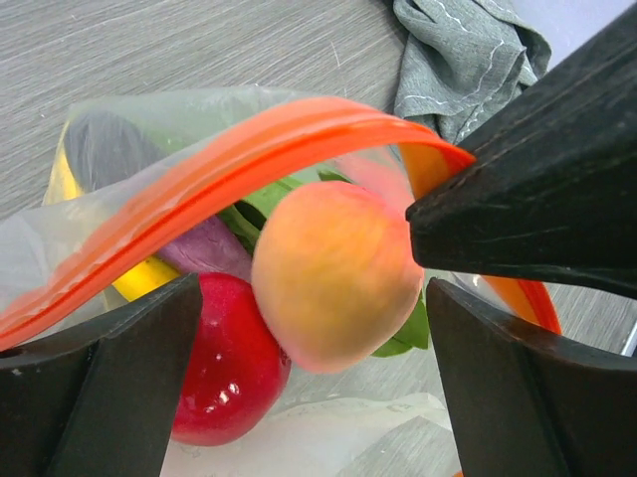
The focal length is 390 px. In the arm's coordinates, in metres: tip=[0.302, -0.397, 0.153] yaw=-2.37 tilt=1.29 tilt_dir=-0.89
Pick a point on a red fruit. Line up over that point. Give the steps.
Red fruit: at (224, 363)
Going straight down, the gripper lands at: (312, 284)
Error right in the picture ≈ -0.028 m
Error up in the picture ≈ -0.027 m
Picture right, in the arm's axes = (cos(yaw), sin(yaw)) = (cos(-2.37), sin(-2.37)) = (-0.717, -0.697)
Picture up, in the arm's axes = (-sin(yaw), cos(yaw)) = (0.697, -0.717)
Move = error right × picture right + error up × picture up = -0.028 × (-0.717, -0.697) + (-0.027) × (0.697, -0.717) = (0.001, 0.039) m
New position = tip + move = (0.302, -0.397) + (0.001, 0.039) = (0.303, -0.358) m
Length of the move = √(0.001² + 0.039²) = 0.039 m
Already lined up (within 0.02 m)? 0.039 ≥ 0.02, so no
